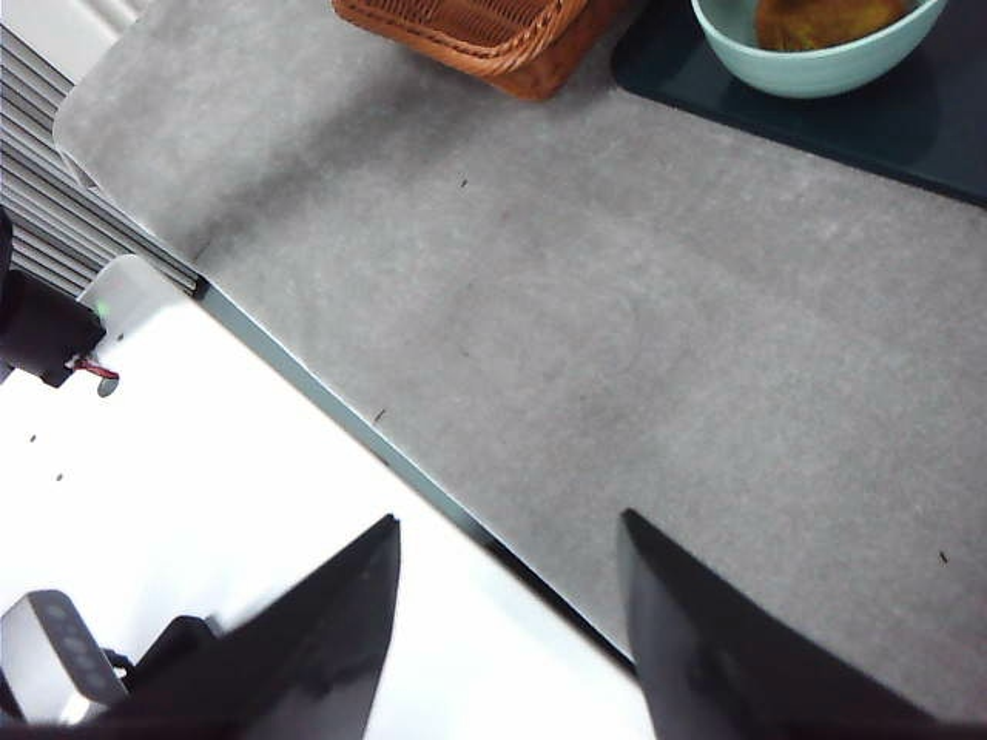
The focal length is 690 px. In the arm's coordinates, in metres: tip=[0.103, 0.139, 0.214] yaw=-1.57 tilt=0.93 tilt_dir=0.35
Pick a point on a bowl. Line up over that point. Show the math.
Bowl: pixel (818, 63)
Spot straight below the gripper: (707, 649)
Error right in the image ~ 0.087 m
Error up in the image ~ 0.234 m
Image right, in the arm's axes = (cos(yaw), sin(yaw)) = (cos(-1.57), sin(-1.57)) = (0.001, -1.000)
Image up, in the arm's axes = (-sin(yaw), cos(yaw)) = (1.000, 0.001)
Move = error right * image right + error up * image up = 0.087 * (0.001, -1.000) + 0.234 * (1.000, 0.001) = (0.234, -0.087) m
Target = tip + move = (0.103, 0.139) + (0.234, -0.087) = (0.337, 0.052) m
Distance to move = sqrt(0.234**2 + (-0.087)**2) = 0.250 m
Lined up before the move (within 0.02 m)? 0.250 >= 0.02, so no
